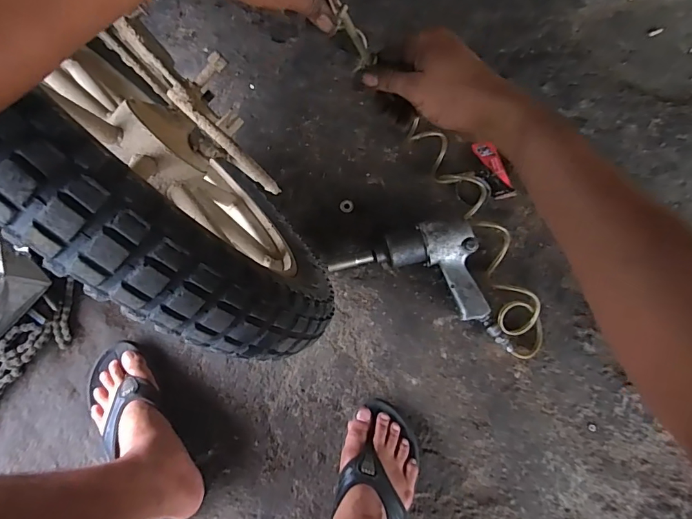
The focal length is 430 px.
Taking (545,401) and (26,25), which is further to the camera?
(545,401)

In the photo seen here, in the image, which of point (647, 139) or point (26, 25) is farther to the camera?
point (647, 139)

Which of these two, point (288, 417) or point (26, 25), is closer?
point (26, 25)

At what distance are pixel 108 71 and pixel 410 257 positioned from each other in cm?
54.3

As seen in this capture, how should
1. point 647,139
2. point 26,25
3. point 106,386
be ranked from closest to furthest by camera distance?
point 26,25, point 106,386, point 647,139

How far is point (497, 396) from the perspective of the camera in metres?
0.723

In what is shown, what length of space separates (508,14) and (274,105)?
1.947 ft

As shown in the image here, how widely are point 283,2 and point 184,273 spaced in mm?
236

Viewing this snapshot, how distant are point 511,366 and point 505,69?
621 millimetres

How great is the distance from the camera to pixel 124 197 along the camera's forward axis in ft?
0.827

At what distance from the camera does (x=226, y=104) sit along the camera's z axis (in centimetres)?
88.9

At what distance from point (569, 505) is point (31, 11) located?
82.9 centimetres

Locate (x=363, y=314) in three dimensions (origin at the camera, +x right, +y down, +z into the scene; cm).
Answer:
(2.8, 9.3, 75.0)

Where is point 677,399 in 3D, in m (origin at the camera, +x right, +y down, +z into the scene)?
(0.191, 0.080, 0.273)

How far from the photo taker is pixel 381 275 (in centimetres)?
77.1

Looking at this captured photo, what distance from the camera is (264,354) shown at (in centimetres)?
38.6

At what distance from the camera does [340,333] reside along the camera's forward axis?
2.425 feet

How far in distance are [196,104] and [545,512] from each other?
0.726 meters

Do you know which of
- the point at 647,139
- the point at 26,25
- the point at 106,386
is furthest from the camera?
the point at 647,139

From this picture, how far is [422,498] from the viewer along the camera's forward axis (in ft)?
2.200

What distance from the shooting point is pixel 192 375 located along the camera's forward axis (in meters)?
0.707

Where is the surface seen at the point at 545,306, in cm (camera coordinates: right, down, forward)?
(33.8, 7.9, 78.2)

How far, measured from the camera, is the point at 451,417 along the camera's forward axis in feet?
2.317
